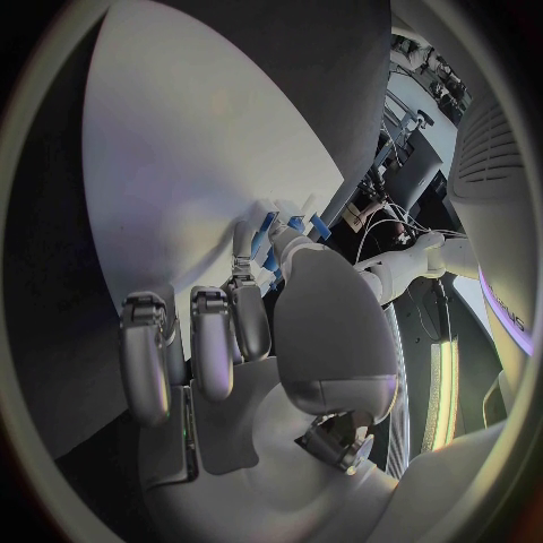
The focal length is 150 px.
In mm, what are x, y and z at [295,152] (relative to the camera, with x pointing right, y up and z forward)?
(24, 79, 111)

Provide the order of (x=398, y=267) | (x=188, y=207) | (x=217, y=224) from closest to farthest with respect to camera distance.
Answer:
1. (x=188, y=207)
2. (x=217, y=224)
3. (x=398, y=267)

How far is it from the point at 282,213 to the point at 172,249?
9.9cm

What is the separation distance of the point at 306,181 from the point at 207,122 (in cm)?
13.6

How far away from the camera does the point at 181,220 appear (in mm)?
76

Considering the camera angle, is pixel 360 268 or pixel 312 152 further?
pixel 360 268

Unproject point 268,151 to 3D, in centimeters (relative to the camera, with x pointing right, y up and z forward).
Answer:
(0.1, 6.4, 9.0)

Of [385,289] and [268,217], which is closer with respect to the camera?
[268,217]

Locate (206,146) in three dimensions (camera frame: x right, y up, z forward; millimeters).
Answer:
(-28, 46, 58)

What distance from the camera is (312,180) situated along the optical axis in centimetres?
17.4

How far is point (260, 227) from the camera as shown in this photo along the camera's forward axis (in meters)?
0.128

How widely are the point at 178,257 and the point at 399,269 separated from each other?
1.600ft

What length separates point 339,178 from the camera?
0.262 meters

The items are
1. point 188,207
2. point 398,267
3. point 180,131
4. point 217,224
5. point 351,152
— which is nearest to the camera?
point 180,131

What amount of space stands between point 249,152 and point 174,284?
0.093 meters

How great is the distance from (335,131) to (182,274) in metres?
0.193

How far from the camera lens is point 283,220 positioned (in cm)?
14.5

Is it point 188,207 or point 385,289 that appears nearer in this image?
point 188,207

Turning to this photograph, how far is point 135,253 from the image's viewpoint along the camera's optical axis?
62mm

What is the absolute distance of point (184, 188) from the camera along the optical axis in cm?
6.5

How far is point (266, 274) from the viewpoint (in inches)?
11.20

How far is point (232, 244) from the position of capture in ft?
0.451

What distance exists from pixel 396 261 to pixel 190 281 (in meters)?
0.477
